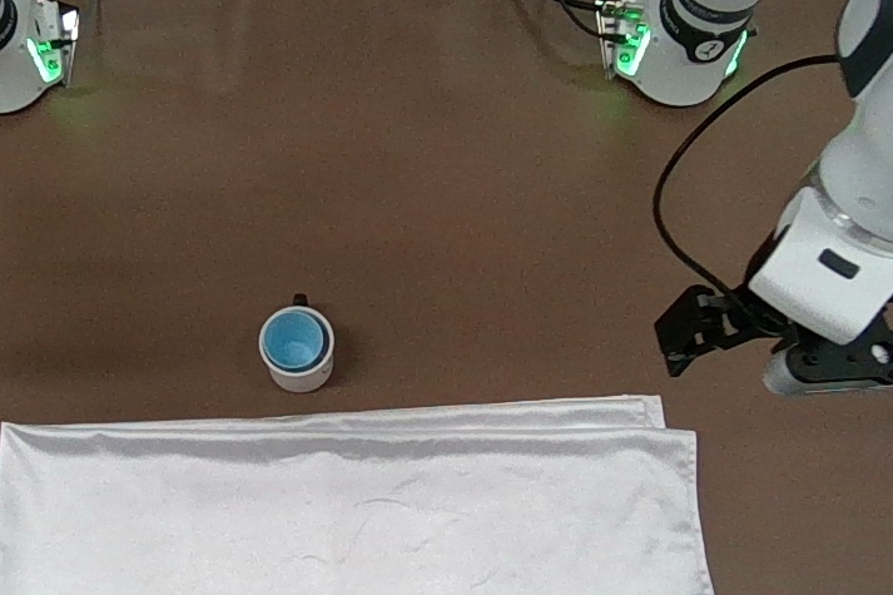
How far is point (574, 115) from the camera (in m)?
1.258
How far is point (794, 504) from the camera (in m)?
1.050
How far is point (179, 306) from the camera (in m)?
1.161
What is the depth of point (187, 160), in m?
1.244
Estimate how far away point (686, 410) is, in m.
1.092
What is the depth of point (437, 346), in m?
1.133
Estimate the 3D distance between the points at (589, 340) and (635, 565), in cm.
30.4
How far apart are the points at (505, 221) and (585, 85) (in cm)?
27.6
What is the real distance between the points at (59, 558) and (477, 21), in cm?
101.7
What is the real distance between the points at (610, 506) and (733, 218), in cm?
47.3
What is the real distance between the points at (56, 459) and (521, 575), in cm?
61.2
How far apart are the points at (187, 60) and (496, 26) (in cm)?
49.5
